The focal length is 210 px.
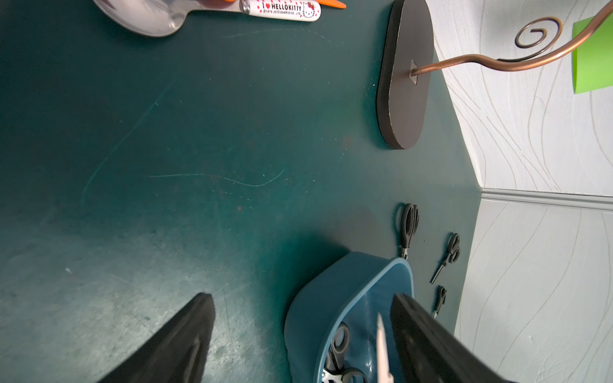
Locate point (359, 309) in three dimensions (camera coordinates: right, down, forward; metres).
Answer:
(0.076, 0.159, 0.294)

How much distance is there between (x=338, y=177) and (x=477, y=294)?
2.314 feet

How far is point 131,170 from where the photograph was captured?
13.2cm

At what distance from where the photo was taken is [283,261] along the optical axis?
211mm

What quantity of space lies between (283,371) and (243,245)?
0.463 feet

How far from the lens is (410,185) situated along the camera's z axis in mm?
381

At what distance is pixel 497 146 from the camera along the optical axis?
0.581 metres

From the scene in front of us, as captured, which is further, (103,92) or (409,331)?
(103,92)

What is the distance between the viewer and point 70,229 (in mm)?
117

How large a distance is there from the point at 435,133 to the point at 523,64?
21.8 cm

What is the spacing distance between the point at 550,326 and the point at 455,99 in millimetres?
597

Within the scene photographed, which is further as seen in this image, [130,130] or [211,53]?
[211,53]

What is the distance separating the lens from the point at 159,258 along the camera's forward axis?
0.473 feet

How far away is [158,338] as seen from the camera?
0.216ft

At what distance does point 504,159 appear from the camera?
61.2 cm

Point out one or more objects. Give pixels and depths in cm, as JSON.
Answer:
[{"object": "box", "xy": [331, 298], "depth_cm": 19.1}]

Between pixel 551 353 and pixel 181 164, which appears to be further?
pixel 551 353

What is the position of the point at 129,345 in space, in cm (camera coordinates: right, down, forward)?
(-11.1, 9.6, 13.7)
